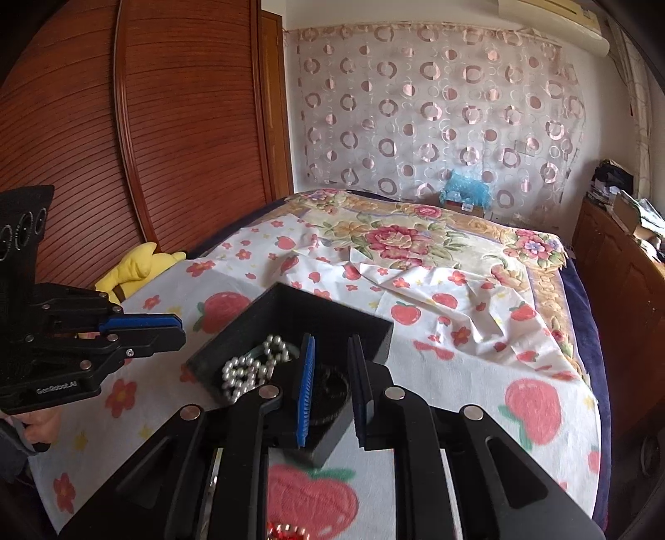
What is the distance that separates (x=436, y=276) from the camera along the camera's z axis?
30.80 inches

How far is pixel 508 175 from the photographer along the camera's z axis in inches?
55.12

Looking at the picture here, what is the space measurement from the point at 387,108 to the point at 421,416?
202.5 centimetres

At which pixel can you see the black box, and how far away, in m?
(376,332), 0.212 m

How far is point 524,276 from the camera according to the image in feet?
2.53

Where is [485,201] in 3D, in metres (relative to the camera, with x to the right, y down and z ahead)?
(1.094, -0.559, 1.518)

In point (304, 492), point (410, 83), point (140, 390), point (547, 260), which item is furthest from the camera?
point (410, 83)

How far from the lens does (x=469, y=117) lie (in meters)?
1.33

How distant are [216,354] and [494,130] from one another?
78.20 inches

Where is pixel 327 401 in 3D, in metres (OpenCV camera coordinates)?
(-0.004, 0.104, 0.202)

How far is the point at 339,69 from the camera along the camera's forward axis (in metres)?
1.50

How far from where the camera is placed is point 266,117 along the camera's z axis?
3.555 feet

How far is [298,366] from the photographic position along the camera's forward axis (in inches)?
3.74

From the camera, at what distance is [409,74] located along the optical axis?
1.32 m

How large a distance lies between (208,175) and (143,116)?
0.41 metres

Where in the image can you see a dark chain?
(328, 386)

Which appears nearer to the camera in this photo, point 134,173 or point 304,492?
point 304,492

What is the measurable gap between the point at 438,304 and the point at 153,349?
673mm

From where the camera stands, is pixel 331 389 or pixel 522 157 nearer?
pixel 331 389
